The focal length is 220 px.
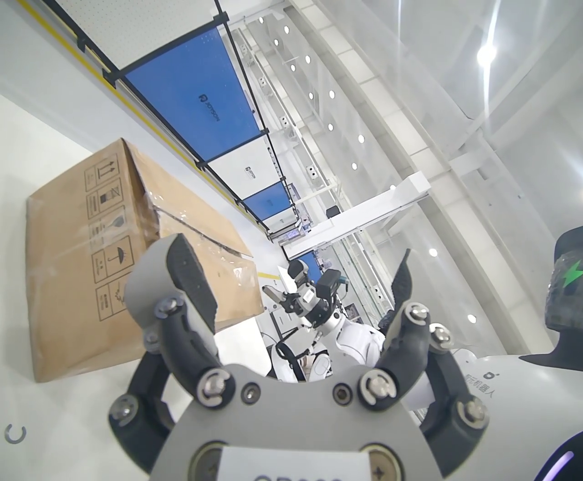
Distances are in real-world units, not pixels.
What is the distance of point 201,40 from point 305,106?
590.3cm

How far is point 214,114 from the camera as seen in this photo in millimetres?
2517

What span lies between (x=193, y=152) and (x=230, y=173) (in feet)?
2.489

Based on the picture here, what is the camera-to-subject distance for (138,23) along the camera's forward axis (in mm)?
1490

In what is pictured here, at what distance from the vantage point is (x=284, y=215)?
19.410 ft

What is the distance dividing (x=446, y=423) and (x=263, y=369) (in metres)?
0.783

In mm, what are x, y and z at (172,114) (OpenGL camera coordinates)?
(-1360, 1369, -2299)

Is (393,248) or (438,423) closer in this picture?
(438,423)

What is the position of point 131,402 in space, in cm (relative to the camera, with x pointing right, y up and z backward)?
(-5.3, -5.2, -6.5)

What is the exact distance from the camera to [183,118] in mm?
2384

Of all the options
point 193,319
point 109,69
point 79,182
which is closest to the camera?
point 193,319

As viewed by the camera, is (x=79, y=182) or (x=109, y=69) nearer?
(x=79, y=182)

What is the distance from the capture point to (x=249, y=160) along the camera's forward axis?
3.512 m

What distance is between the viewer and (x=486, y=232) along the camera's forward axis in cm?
467.5

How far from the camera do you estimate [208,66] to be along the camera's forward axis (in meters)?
2.010

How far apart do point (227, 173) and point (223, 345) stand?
3424 millimetres

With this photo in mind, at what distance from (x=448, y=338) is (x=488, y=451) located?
0.359 m

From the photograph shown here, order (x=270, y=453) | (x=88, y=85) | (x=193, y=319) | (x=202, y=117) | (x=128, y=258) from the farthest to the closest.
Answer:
(x=202, y=117) → (x=88, y=85) → (x=128, y=258) → (x=193, y=319) → (x=270, y=453)

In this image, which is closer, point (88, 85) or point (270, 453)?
point (270, 453)

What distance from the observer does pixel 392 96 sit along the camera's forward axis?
515.6 centimetres

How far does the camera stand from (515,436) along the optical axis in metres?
0.236

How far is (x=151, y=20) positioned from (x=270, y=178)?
2.832 meters

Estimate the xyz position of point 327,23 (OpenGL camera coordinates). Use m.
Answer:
(0.780, 5.774, -5.456)
